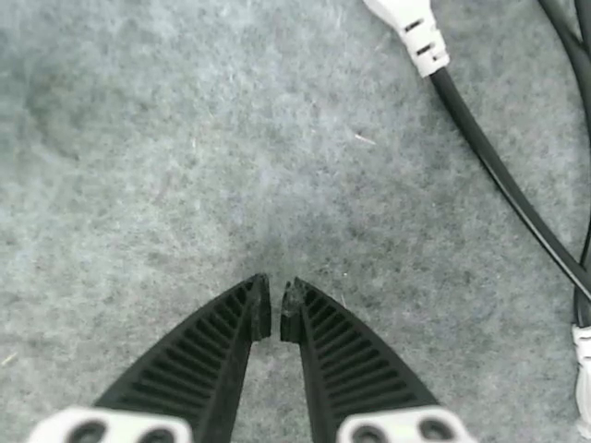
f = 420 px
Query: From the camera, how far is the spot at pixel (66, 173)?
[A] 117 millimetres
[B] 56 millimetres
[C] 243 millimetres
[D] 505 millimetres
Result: [A]
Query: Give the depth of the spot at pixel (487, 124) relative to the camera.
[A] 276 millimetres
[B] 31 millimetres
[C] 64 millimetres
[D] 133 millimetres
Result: [D]
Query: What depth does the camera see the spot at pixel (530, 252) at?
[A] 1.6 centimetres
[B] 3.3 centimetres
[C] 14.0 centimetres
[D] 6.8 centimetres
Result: [C]
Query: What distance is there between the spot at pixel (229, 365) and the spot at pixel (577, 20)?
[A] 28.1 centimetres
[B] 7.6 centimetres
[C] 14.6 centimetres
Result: [C]
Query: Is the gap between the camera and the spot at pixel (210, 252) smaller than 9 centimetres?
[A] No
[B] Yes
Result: [A]
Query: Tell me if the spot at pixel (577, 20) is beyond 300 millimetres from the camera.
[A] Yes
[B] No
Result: [B]
